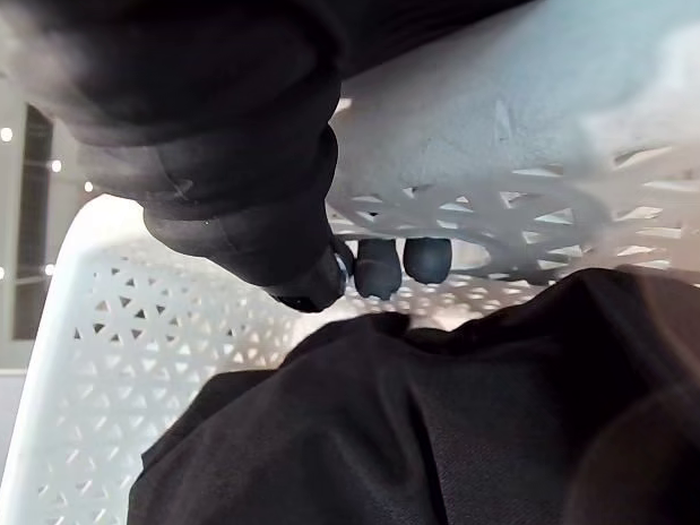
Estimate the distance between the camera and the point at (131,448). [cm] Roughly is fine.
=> 16
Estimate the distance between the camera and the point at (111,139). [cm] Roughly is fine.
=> 5
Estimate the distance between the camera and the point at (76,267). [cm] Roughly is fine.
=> 15
